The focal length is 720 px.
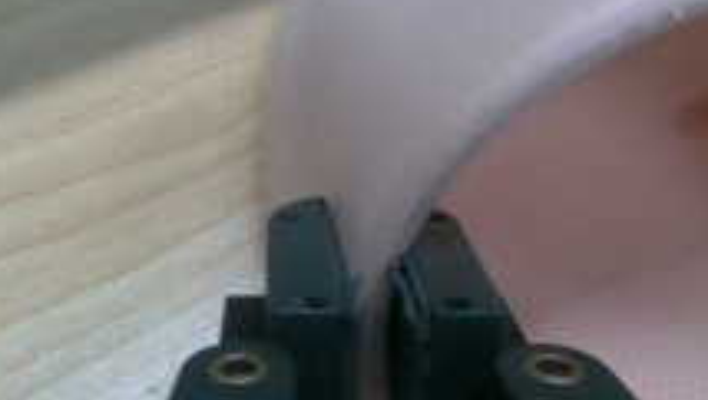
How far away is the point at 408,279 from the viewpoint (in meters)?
0.09

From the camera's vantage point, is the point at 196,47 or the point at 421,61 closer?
the point at 421,61

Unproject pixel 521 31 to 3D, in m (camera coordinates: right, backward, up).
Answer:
(0.020, -0.092, 0.020)

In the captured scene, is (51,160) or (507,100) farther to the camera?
(51,160)

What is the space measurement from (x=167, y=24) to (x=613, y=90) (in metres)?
0.11

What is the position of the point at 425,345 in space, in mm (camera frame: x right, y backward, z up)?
(8, -79, -16)

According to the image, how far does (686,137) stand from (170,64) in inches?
4.85

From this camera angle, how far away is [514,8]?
0.316 ft

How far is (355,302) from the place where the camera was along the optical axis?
91 mm

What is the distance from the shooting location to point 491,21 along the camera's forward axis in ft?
0.32

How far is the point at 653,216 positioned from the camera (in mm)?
165

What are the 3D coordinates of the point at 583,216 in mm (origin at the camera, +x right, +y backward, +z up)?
(51, -163, -4)

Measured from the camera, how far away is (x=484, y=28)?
0.320 feet

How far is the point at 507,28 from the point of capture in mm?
94

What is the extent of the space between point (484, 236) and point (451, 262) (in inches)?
2.60

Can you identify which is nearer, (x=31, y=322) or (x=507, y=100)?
(x=507, y=100)

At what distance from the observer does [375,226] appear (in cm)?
9.6

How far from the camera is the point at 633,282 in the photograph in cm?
15.4

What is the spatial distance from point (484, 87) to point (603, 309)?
0.259ft

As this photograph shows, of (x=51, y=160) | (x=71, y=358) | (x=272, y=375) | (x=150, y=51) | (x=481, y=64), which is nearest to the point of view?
(x=272, y=375)

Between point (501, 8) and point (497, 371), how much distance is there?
0.05m

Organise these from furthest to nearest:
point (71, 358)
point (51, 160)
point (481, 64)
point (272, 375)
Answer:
point (51, 160)
point (71, 358)
point (481, 64)
point (272, 375)

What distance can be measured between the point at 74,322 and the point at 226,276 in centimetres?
3.1
